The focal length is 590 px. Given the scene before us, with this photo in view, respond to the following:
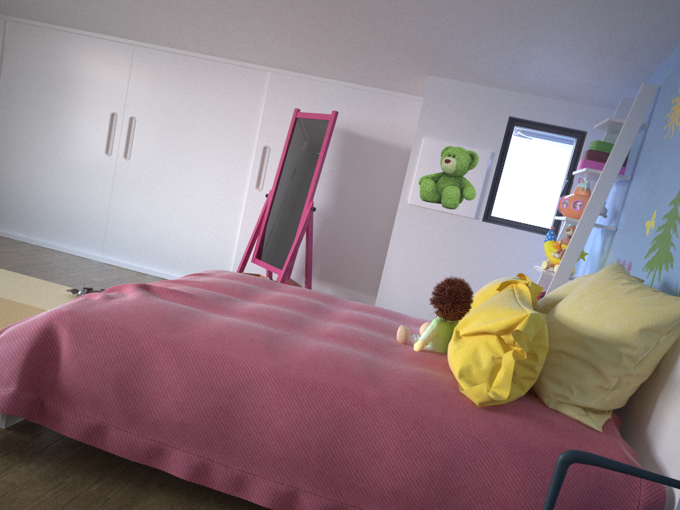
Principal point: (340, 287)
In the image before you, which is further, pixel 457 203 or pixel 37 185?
pixel 37 185

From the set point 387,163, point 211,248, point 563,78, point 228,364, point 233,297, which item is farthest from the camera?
point 211,248

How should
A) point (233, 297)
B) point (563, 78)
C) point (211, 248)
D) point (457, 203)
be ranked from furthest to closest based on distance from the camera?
point (211, 248) → point (457, 203) → point (563, 78) → point (233, 297)

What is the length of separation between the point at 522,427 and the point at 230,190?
336 centimetres

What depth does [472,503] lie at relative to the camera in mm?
1631

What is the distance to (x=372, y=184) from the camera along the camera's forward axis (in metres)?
4.35

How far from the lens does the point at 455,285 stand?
2.28 metres

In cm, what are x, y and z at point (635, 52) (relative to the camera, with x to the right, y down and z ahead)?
(150, -120, 299)

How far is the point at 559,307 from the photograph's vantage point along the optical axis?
84.9 inches

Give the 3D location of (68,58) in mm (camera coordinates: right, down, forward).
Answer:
(-2166, -1826, 4683)

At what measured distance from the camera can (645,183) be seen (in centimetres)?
281

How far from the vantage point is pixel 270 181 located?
177 inches

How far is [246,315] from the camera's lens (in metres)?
2.26

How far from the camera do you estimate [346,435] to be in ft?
5.61

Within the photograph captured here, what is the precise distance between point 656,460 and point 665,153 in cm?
151

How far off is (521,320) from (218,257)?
128 inches

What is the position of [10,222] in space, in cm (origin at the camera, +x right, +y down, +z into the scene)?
(-278, -54, 496)

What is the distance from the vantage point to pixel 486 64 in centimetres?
350

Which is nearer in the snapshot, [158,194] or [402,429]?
[402,429]

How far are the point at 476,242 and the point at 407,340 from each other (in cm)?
175

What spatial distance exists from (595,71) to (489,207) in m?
1.02

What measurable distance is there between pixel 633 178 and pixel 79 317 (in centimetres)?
269

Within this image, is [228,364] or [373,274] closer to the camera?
[228,364]
